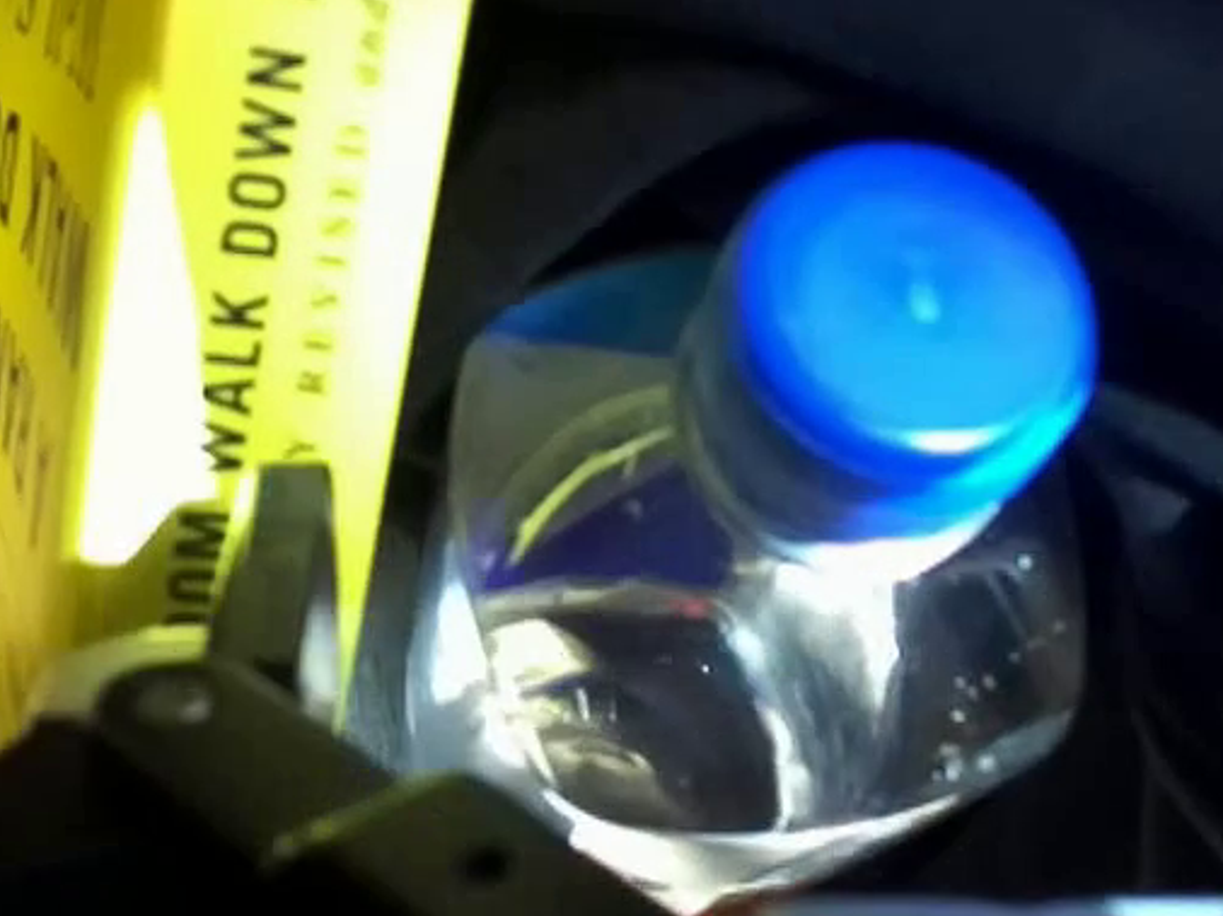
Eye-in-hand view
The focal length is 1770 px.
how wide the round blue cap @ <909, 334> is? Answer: Probably around 1.2 in.
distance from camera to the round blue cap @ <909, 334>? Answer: Roughly 5.7 in.
